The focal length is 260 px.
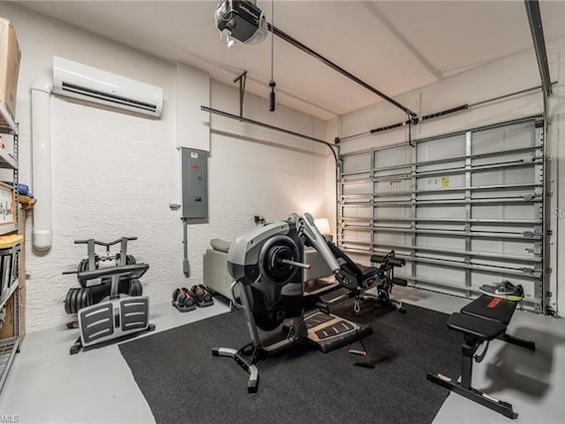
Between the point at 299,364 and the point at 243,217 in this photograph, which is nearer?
the point at 299,364

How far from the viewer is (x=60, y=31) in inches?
115

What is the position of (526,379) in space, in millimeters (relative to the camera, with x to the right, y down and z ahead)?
(1806, 1239, 1848)

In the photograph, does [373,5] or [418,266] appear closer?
[373,5]

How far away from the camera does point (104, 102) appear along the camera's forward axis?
3109 mm

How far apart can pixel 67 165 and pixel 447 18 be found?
4.39 m

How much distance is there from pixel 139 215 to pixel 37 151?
1.15m

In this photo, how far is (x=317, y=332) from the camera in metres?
2.52

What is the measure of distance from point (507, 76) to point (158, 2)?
4263 mm

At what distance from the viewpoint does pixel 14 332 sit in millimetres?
2415

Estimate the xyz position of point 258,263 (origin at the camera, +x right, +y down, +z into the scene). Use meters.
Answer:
(-0.19, 0.41, 2.08)

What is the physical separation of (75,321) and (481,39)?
5632 millimetres

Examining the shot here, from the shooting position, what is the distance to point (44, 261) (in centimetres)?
284

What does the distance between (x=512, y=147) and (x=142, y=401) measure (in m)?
4.73

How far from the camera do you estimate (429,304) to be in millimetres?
3447

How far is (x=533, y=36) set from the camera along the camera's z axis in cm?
193

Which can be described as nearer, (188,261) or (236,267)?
(236,267)

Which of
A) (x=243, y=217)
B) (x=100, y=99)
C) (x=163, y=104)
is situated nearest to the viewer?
(x=100, y=99)

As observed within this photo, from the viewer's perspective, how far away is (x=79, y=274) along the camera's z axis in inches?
93.2

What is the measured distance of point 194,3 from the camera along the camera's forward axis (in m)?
2.58

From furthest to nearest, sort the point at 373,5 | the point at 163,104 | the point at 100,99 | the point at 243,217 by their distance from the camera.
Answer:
the point at 243,217, the point at 163,104, the point at 100,99, the point at 373,5

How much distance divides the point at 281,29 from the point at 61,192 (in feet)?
9.91

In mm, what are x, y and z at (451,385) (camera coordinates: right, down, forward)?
(1172, 1206, 1757)
